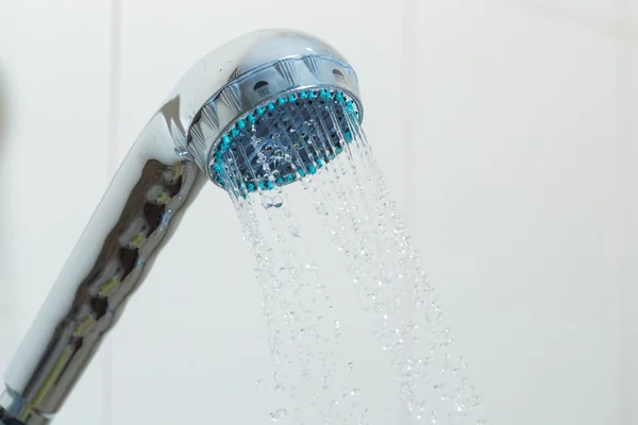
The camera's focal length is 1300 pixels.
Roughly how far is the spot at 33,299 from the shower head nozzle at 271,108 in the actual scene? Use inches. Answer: 11.5 inches
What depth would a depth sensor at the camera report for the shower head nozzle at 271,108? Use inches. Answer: 22.0 inches
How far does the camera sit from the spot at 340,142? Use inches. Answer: 23.7 inches
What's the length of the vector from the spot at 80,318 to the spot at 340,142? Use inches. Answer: 5.6 inches
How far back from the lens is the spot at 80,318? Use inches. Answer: 22.8 inches
